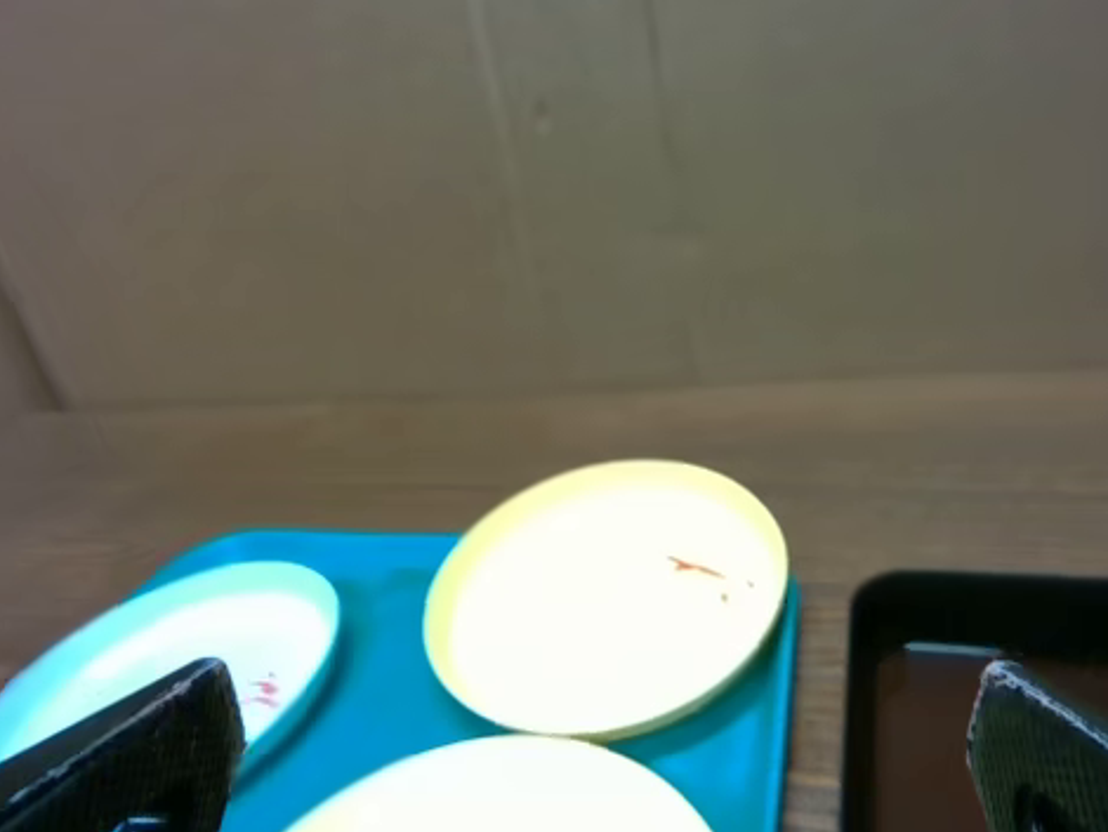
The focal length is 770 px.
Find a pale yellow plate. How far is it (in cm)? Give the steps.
Position in the image: (604, 599)
Edge pixels: (443, 683), (772, 518)
Span in pixels = √((772 - 443)² + (683 - 518)²) = 368 px
Actual span ≈ 18.1 cm
Distance = focal length × actual span / span in pixels = 770 × 18.1 / 368 = 37.9 cm
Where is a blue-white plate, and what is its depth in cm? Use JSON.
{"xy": [248, 613], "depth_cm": 45.5}
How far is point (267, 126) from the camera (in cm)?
68.3
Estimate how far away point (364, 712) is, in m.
0.37
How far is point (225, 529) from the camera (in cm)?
58.2
